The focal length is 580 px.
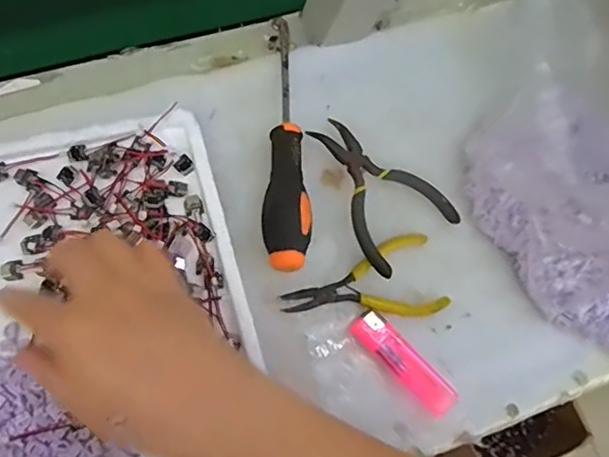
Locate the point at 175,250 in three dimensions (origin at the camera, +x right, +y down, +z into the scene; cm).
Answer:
(-8.5, 1.4, 37.1)

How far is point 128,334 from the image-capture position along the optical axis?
0.271 meters

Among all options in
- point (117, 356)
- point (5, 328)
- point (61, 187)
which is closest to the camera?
point (117, 356)

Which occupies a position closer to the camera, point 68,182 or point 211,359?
point 211,359

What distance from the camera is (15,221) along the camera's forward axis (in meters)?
0.348

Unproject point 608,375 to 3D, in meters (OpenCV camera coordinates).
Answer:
(0.207, 0.101, 0.442)

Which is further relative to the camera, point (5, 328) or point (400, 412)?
point (400, 412)

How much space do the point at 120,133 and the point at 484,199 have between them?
265 millimetres

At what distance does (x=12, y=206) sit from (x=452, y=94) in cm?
33.5

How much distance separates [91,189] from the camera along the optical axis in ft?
1.180

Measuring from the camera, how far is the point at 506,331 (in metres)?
0.432

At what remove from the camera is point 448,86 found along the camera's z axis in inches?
18.40

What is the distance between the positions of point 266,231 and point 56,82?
19.3 centimetres

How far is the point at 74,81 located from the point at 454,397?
13.62 inches

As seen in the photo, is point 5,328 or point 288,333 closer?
point 5,328

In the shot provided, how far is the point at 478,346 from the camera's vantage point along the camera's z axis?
0.422m

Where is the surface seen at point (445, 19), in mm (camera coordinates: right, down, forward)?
(112, -169, 485)

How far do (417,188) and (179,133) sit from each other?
0.176 meters

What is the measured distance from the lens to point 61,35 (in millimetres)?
436

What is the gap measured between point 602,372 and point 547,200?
0.410 ft

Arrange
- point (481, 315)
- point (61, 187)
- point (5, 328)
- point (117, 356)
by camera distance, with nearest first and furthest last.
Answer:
1. point (117, 356)
2. point (5, 328)
3. point (61, 187)
4. point (481, 315)

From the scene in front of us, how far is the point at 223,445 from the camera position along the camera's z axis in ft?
0.943

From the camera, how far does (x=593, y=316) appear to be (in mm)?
440
